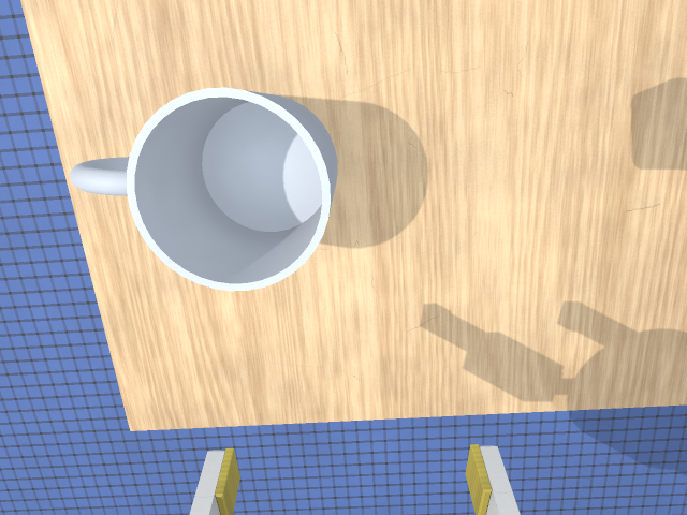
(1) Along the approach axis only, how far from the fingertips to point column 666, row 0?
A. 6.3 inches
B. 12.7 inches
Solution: A.
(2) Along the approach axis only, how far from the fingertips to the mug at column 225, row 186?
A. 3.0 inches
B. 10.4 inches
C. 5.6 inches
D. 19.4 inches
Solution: C.
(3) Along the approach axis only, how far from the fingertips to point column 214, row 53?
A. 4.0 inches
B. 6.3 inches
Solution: B.
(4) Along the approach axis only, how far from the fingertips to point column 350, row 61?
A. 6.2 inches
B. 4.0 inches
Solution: A.
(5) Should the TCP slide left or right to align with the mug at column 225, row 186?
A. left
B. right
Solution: A.
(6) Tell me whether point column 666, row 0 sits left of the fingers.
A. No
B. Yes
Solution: A.
